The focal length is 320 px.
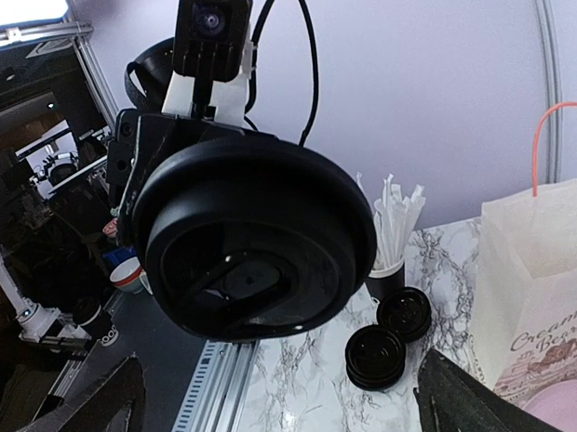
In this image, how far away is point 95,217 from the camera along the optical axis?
208.2 centimetres

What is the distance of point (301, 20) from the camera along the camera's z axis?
0.554 metres

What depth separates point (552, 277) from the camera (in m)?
0.184

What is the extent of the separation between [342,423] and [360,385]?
0.064m

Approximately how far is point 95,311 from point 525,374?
84.5 centimetres

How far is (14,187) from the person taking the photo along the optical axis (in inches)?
98.54

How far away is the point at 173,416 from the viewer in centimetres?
47.5

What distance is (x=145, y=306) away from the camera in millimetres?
803

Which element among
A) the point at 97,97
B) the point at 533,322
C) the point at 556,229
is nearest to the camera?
the point at 533,322

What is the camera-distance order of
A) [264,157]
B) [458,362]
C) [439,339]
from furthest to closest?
1. [439,339]
2. [458,362]
3. [264,157]

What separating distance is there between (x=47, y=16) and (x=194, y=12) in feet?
2.022

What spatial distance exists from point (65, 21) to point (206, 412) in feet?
2.871

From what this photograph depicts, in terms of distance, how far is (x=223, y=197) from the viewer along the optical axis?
8.2 cm

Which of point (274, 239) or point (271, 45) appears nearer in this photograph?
point (274, 239)

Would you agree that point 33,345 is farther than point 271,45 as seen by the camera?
Yes

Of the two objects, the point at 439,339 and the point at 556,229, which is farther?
the point at 439,339

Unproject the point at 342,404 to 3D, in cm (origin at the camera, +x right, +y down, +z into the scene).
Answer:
(8.3, 28.2, 41.9)

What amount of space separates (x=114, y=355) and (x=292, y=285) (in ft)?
2.524

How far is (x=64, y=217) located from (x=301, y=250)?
2.424m

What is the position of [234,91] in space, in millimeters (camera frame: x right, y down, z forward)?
(-30, -70, 170)

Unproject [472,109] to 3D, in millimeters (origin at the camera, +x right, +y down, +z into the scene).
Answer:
(404, -233, 599)

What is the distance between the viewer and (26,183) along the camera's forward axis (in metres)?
2.666

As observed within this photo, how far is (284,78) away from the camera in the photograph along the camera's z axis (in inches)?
24.48
